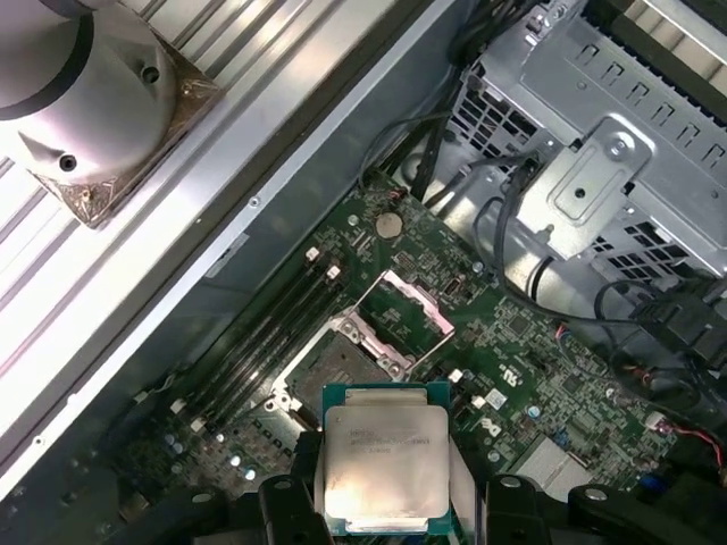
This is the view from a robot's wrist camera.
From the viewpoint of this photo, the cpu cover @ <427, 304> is 336 mm away.
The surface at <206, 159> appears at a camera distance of 376 mm.
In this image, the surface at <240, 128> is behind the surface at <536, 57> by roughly 109 mm.
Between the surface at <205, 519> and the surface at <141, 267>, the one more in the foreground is the surface at <205, 519>.
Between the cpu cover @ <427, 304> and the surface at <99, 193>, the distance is 280 mm.
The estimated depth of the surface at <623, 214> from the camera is 279 mm.
